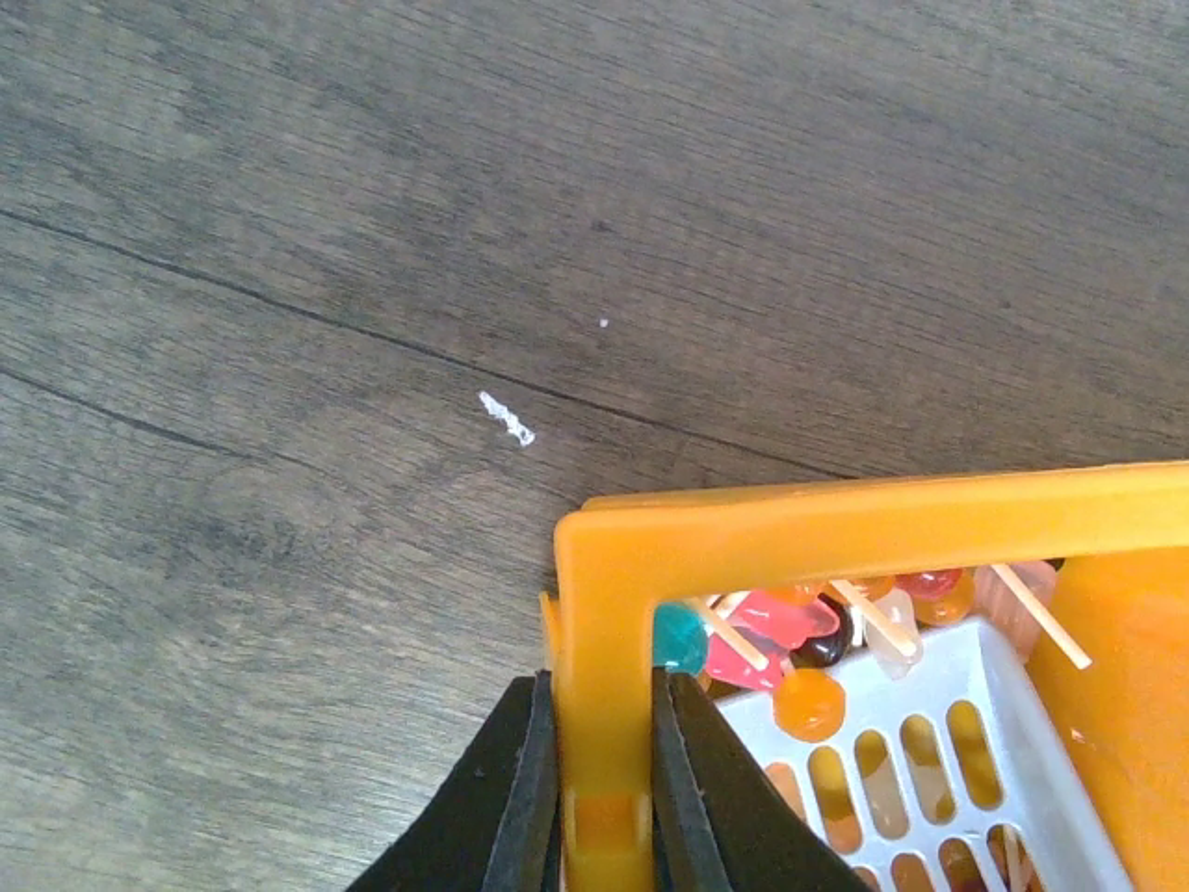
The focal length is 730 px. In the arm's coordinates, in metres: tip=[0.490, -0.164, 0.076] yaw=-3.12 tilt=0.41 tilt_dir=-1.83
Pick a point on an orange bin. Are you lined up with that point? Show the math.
Orange bin: pixel (634, 552)
Spot straight below the gripper: (606, 717)
Offset right in the image ≈ 0.002 m
Offset up in the image ≈ 0.024 m
Image right, in the arm's axes = (cos(yaw), sin(yaw)) = (cos(-3.12), sin(-3.12)) = (-1.000, -0.022)
Image up, in the arm's axes = (-sin(yaw), cos(yaw)) = (0.022, -1.000)
Move = offset right × image right + offset up × image up = 0.002 × (-1.000, -0.022) + 0.024 × (0.022, -1.000) = (-0.001, -0.024) m
Target = tip + move = (0.490, -0.164) + (-0.001, -0.024) = (0.489, -0.188) m
Distance to move = √((-0.001)² + (-0.024)²) = 0.024 m
Lined up (within 0.02 m)? 0.024 ≥ 0.02, so no
